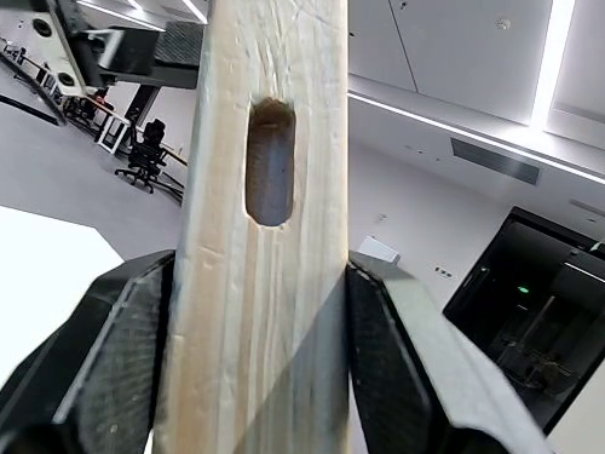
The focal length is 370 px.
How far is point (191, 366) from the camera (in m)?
0.076
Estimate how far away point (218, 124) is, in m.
0.091
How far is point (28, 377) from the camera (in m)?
0.056
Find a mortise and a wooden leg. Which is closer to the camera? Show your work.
Mortise: pixel (271, 116), depth ≈ 9.7 cm
Wooden leg: pixel (251, 427), depth ≈ 7.5 cm
Depths: 7.5 < 9.7
Closer: wooden leg
